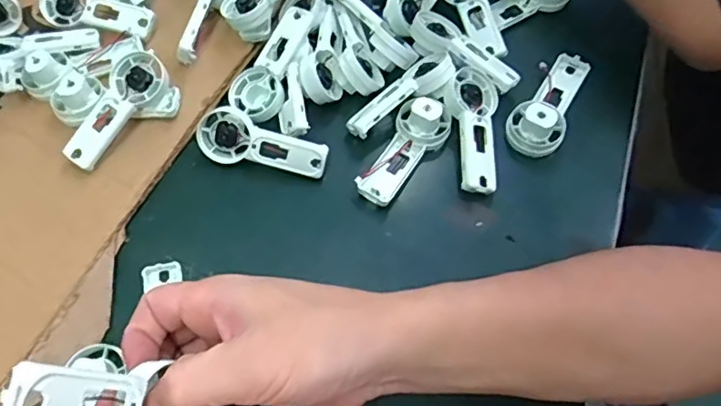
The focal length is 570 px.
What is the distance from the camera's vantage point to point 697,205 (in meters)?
0.753

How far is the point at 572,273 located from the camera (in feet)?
1.033

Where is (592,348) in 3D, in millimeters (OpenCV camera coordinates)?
(116, 72, 305)

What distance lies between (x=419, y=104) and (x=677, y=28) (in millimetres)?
190

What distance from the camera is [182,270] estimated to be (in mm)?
383

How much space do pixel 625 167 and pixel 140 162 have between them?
35.5 centimetres

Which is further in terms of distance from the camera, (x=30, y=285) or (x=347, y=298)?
(x=30, y=285)

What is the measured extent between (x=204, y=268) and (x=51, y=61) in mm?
204

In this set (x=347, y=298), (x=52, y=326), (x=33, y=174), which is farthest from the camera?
(x=33, y=174)

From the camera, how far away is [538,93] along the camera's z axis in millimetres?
454

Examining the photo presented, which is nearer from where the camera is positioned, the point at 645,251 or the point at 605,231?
the point at 645,251

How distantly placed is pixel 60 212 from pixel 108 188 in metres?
0.035

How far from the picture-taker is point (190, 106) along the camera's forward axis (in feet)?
1.391

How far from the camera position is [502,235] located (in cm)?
39.6

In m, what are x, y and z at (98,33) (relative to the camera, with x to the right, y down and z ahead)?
(-0.213, -0.138, 0.440)

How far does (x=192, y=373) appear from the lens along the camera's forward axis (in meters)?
0.229

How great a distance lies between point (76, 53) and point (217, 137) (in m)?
0.143

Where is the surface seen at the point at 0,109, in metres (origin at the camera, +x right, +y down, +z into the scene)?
(-0.280, -0.073, 0.420)

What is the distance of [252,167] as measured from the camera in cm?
41.2

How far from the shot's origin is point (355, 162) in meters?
0.420

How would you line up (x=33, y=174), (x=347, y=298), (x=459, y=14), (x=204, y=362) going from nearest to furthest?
(x=204, y=362), (x=347, y=298), (x=33, y=174), (x=459, y=14)

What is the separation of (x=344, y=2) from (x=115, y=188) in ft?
0.741

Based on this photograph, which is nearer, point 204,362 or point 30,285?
point 204,362
